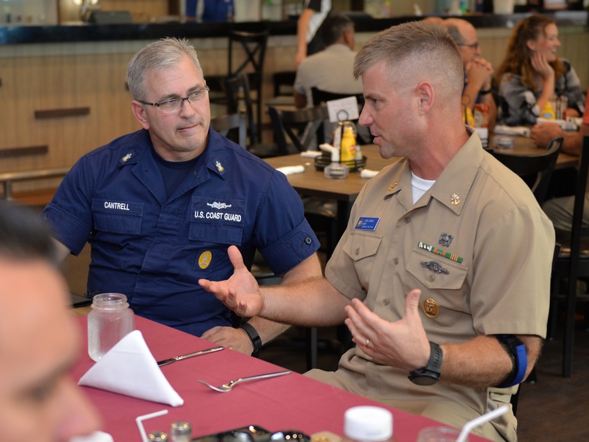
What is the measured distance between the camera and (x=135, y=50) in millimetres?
6806

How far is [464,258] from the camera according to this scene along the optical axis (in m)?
1.77

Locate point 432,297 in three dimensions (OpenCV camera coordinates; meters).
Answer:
(0.31, 0.17, 1.82)

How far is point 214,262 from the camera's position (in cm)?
233

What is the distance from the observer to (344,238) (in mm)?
2063

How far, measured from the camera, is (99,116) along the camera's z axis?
22.0ft

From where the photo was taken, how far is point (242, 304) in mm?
1851

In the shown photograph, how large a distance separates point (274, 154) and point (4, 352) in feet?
16.0

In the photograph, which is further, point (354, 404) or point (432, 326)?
point (432, 326)

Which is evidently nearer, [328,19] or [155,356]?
[155,356]

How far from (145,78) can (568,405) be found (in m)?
2.05

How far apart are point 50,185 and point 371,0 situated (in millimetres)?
5923

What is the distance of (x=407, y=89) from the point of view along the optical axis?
1.95 metres

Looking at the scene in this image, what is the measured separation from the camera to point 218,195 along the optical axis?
2.34 metres

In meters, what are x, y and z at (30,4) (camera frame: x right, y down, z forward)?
(-2.58, -2.12, 7.86)

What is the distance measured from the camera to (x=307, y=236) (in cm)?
240

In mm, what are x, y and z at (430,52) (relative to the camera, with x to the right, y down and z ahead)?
(327, -404, 1932)

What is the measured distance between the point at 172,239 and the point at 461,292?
2.94 ft

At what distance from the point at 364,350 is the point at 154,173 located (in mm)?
1037

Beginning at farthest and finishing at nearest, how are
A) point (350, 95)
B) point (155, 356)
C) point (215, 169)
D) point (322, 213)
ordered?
1. point (350, 95)
2. point (322, 213)
3. point (215, 169)
4. point (155, 356)

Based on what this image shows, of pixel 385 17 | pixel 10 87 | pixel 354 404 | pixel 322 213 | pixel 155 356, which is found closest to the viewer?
pixel 354 404

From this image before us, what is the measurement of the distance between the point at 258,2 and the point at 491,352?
8719 millimetres

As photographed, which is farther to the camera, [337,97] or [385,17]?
[385,17]
